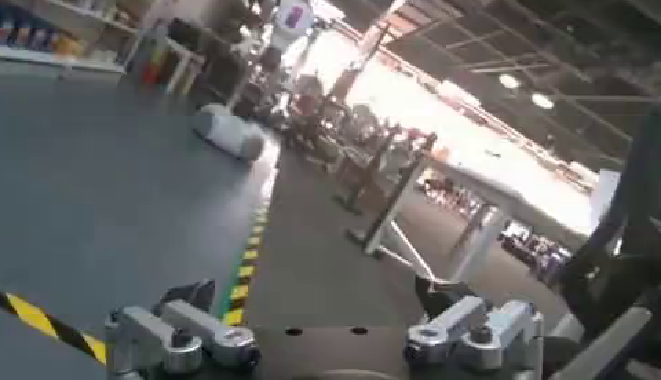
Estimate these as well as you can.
Q: Estimate the distance from the camera to the floor at 58,194.
A: Roughly 1.45 m
Q: Is it the surface at 226,150 or the surface at 203,266 that's farther from the camera?
A: The surface at 226,150
Q: Please verify whether the lens is less than 7 m from the surface at 95,30. Yes or no?
A: Yes
